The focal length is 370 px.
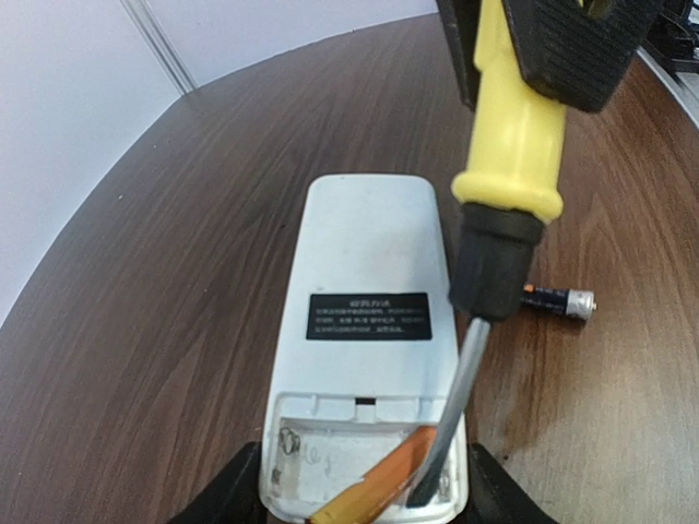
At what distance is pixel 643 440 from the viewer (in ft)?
0.270

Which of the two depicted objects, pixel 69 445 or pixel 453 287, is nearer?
pixel 453 287

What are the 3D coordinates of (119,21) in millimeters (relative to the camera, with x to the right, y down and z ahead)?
(-454, -479, 484)

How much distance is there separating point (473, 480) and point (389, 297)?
0.059m

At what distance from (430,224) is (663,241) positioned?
102 millimetres

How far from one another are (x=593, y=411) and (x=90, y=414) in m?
0.253

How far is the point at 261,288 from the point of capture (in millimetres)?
182

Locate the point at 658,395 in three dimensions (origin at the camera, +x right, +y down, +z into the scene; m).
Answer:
(0.098, 0.040, 0.088)

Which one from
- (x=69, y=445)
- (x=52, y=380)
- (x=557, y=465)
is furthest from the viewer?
(x=52, y=380)

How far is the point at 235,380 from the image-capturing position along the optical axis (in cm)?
15.2

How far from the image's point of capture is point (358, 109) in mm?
271

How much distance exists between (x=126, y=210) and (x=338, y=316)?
1.137 feet

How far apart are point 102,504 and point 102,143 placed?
0.589 metres

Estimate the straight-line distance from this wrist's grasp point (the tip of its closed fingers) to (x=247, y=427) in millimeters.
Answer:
63

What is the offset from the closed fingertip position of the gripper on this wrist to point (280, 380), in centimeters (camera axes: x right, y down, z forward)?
(-2.3, -2.3, 0.4)

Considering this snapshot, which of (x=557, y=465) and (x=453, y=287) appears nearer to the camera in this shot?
(x=453, y=287)

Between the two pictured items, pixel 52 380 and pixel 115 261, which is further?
pixel 115 261

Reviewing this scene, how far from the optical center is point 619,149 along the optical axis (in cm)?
15.5

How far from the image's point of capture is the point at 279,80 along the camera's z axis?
41.3cm

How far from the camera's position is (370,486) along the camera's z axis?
0.075 metres

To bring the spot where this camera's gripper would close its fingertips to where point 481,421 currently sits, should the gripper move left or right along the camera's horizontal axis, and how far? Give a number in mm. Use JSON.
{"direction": "right", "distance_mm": 39}

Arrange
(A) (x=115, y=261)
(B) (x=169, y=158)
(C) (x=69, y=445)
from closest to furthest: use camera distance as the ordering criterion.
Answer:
1. (C) (x=69, y=445)
2. (A) (x=115, y=261)
3. (B) (x=169, y=158)

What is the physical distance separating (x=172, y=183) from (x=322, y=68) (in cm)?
21.4

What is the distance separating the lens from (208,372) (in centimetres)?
16.0

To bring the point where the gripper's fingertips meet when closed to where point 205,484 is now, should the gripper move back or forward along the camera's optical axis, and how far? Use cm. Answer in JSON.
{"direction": "forward", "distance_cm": 3.1}

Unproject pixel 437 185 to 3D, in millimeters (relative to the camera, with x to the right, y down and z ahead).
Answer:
(41, -46, 184)

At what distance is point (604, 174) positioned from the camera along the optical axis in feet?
0.490
